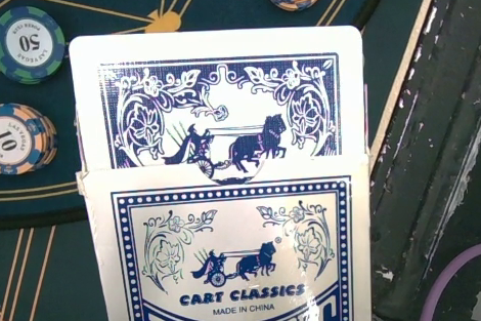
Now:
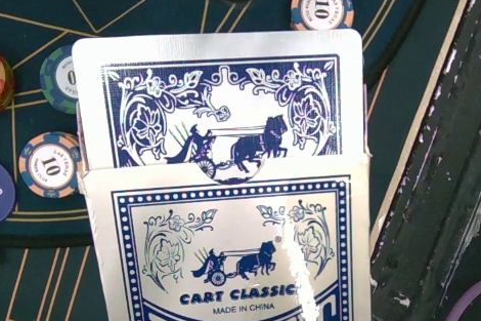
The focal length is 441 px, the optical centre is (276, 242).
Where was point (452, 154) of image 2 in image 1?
[434, 119]
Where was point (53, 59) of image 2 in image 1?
[2, 24]
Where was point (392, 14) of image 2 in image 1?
out of view
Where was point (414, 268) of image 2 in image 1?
[397, 240]
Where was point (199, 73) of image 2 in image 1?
moved
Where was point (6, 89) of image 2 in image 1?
out of view
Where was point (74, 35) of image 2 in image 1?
out of view
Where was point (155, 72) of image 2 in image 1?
moved
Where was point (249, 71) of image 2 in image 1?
moved
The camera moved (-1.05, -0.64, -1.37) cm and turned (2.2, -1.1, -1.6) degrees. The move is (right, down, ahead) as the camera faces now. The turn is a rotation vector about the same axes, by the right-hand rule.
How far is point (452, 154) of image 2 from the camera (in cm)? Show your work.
In image 1: (434, 119)
Lens distortion: small
Corrected for the turn = (434, 119) rotated by (-2.2, 1.1, 1.6) degrees = (445, 141)
Parallax in y = 141 − 154 = -13 px
Pixels from centre = 141 − 242 = -101 px
Depth = (focal length × move down − pixels from centre × move ahead) ÷ parallax = (441 × (-0.64) − (-101) × (-1.37)) ÷ (-13) = (-282.24 − 138.37) ÷ (-13) = -420.61 ÷ (-13) = 32.4 cm
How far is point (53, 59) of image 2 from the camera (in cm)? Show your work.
In image 1: (2, 24)
Lens distortion: small
Corrected for the turn = (2, 24) rotated by (-2.2, 1.1, 1.6) degrees = (24, 40)
Parallax in x = 24 − 53 = -29 px
Pixels from centre = 24 − 276 = -252 px
Depth = (focal length × move right − pixels from centre × move ahead) ÷ parallax = (441 × (-1.05) − (-252) × (-1.37)) ÷ (-29) = (-463.05 − 345.24) ÷ (-29) = -808.29 ÷ (-29) = 27.9 cm
